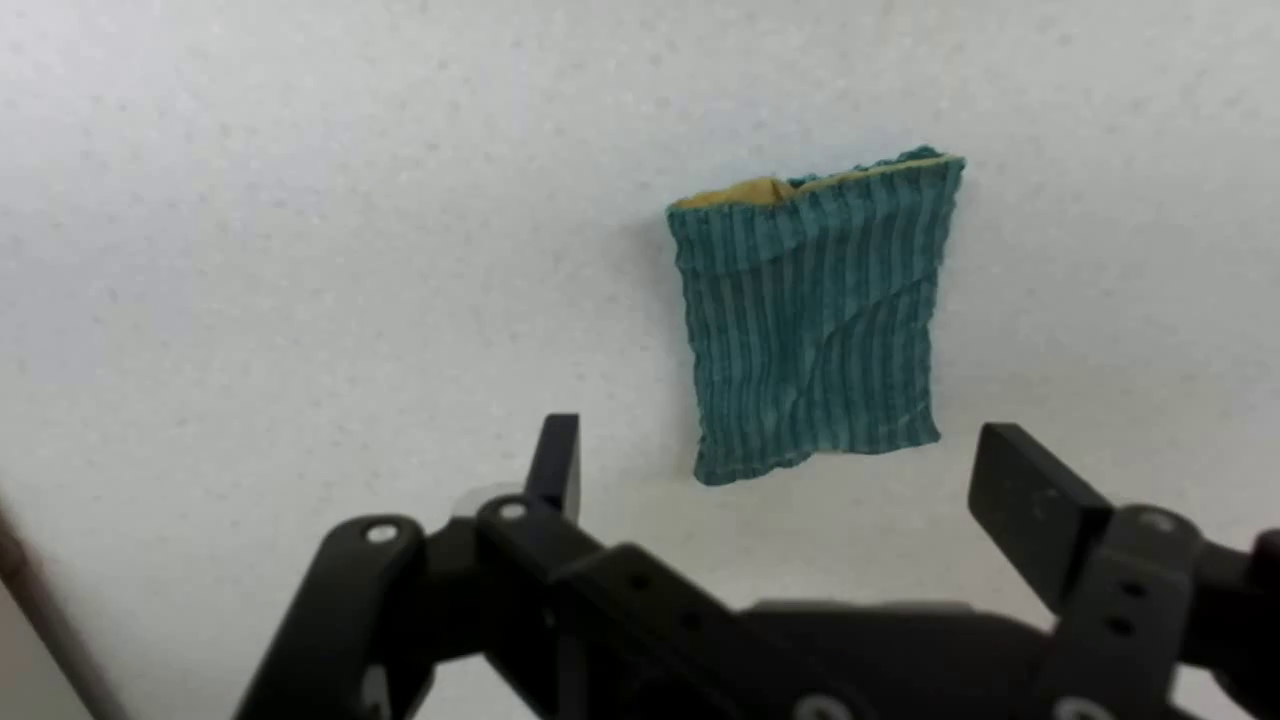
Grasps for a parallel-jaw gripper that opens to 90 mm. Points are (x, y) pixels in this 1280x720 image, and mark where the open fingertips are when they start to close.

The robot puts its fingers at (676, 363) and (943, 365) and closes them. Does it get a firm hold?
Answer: Yes

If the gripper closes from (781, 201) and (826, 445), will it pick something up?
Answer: No

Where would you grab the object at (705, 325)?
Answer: [[665, 329], [947, 308]]

